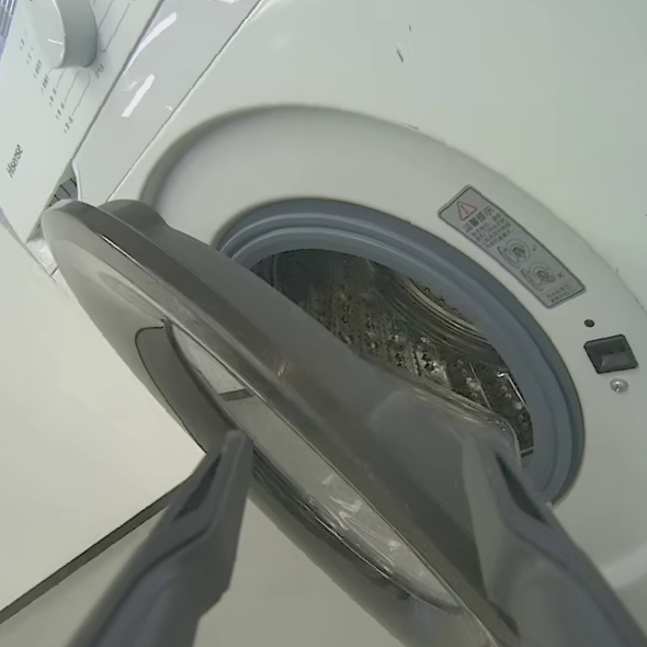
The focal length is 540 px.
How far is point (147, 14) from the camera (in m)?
0.270
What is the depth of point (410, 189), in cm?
26.9
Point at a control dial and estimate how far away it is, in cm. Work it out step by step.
Position in the image: (63, 9)
Endpoints: (28, 19), (93, 12)
Apparent size = sqrt((93 - 28)^2 + (19 - 12)^2) = 65 px
Actual size: about 3.8 cm
Depth = focal length * actual size / apparent size = 540 * 3.8 / 65 = 31.6 cm
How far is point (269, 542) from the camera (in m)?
1.238
